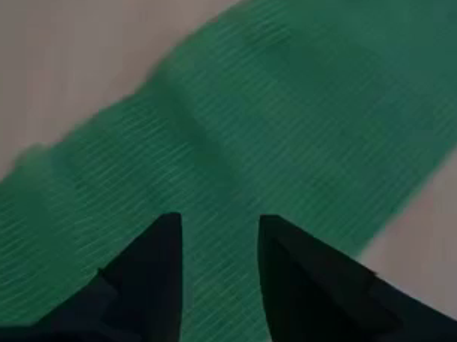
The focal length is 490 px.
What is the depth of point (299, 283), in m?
0.079
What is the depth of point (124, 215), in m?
0.168
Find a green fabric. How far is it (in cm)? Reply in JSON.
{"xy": [297, 117], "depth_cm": 18.2}
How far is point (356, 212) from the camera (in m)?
0.171
